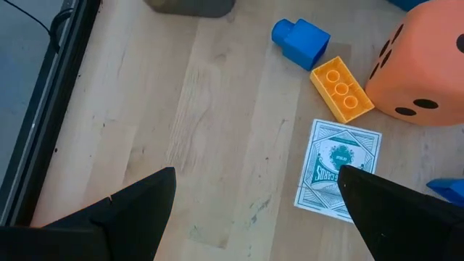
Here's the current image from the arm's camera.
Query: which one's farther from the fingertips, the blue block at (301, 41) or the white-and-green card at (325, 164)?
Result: The blue block.
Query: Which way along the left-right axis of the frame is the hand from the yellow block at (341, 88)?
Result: Left.
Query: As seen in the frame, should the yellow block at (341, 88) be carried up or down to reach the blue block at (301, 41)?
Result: Up.
